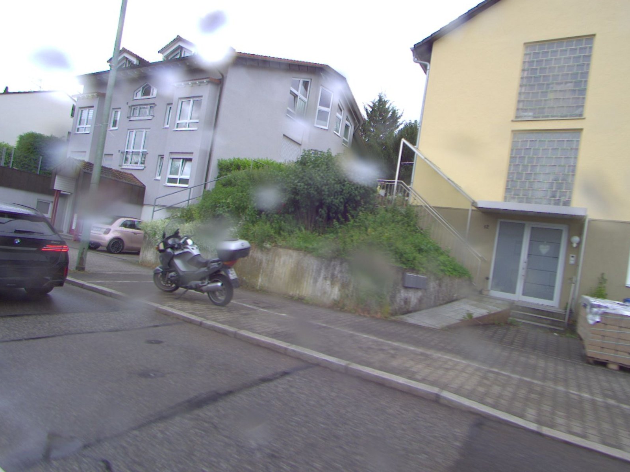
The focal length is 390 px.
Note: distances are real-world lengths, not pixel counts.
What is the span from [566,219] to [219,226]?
10454 millimetres

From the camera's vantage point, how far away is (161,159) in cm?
2207

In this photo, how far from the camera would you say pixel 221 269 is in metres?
7.38

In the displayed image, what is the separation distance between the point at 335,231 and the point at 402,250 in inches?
96.5

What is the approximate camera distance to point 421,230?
1210 cm

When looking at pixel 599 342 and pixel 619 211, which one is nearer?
pixel 599 342

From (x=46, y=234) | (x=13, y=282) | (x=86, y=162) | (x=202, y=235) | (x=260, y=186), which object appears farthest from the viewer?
(x=86, y=162)

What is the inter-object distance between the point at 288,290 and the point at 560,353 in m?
6.21

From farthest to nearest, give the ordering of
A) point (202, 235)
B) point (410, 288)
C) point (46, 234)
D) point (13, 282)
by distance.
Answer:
point (202, 235) > point (410, 288) > point (46, 234) > point (13, 282)

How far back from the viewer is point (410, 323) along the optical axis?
8459 mm

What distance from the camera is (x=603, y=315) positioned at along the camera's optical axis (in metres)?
6.53

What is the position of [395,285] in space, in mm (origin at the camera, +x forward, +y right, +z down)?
(8934, 1866, 1114)

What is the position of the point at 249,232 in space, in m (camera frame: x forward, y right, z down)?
(11.58, -1.93, -0.09)

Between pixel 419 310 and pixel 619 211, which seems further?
pixel 619 211

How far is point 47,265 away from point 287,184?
6.65m

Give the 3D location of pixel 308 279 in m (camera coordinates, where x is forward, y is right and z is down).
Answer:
(9.90, -0.15, 1.06)

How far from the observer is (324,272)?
9.71 m

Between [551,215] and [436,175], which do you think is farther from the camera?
[436,175]

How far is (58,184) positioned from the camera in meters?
21.0

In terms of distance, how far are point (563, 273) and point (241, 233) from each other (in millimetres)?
9525

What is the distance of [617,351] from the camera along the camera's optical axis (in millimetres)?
6419

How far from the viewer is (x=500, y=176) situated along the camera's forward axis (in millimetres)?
12254

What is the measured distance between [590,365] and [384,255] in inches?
177
